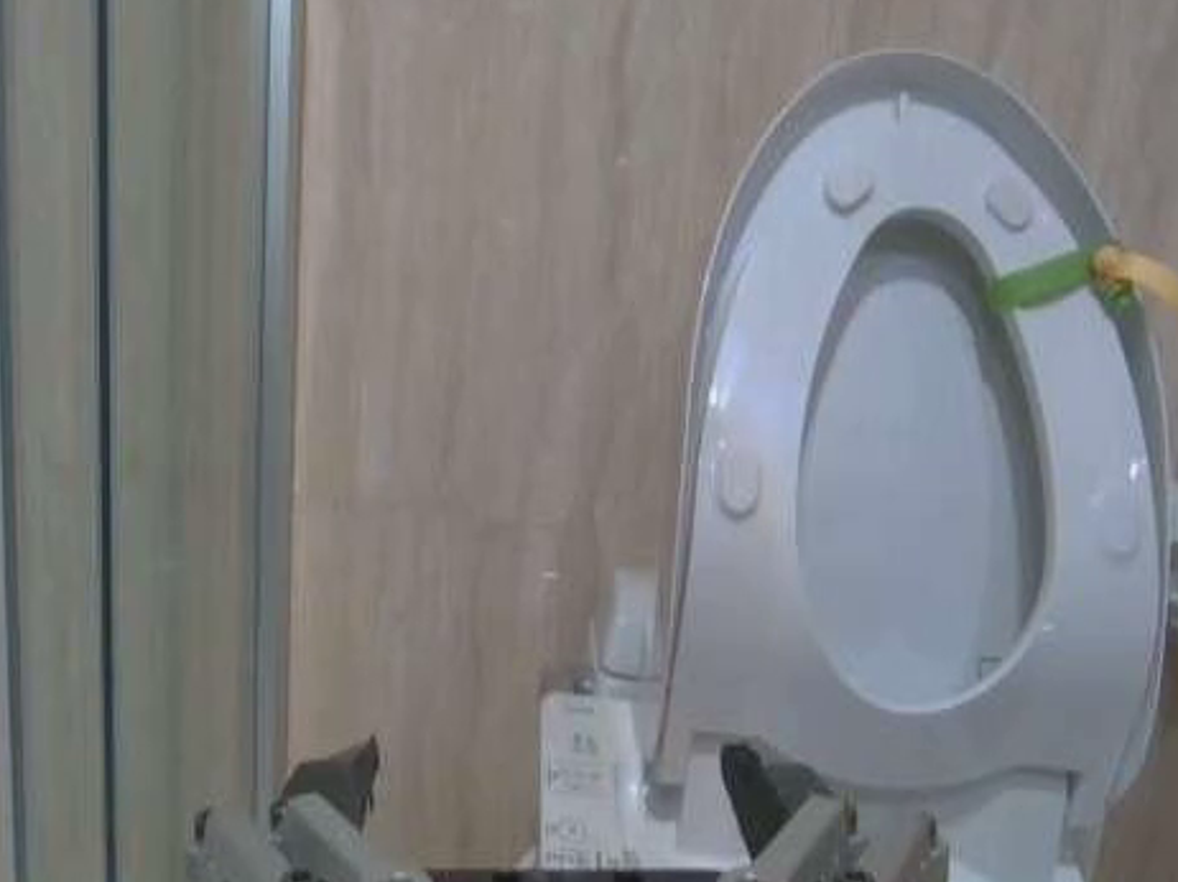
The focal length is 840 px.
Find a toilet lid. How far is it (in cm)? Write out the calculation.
Location: (916, 582)
Edge pixels: (689, 409), (1162, 451)
Apparent size = sqrt((1162 - 689)**2 + (451 - 409)**2) = 475 px
Actual size ~ 37.5 cm
Depth = focal length * actual size / apparent size = 840 * 37.5 / 475 = 66.3 cm
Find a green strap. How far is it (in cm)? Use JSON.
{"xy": [1049, 281], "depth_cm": 66.2}
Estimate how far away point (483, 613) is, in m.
1.03
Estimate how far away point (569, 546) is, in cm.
102.4
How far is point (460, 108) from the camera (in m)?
0.94
